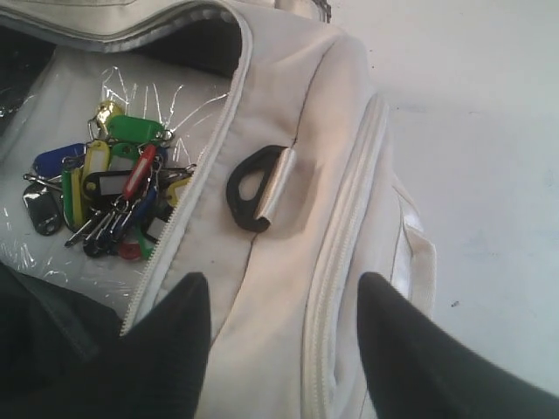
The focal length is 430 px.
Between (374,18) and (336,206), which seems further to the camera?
(374,18)

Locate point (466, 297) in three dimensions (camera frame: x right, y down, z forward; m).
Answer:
(0.149, 0.084, 0.344)

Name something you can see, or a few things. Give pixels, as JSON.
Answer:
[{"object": "black D-ring", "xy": [249, 188]}]

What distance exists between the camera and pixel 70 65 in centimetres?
42.0

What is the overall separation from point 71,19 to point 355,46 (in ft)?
0.841

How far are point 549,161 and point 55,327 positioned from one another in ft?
1.369

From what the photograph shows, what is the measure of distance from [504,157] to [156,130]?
1.029 feet

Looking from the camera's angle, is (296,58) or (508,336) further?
(508,336)

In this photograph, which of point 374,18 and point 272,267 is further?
point 374,18

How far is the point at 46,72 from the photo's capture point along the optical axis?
1.368 ft

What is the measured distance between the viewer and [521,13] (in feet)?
1.537

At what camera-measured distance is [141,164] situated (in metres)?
0.344

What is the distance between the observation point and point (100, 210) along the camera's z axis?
0.341 meters

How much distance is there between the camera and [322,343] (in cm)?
16.7

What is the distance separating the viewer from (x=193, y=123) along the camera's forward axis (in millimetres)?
392

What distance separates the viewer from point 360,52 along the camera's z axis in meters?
0.248

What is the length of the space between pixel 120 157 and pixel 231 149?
172 mm

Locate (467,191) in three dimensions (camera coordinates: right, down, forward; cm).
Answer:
(16.8, 0.1, 38.3)
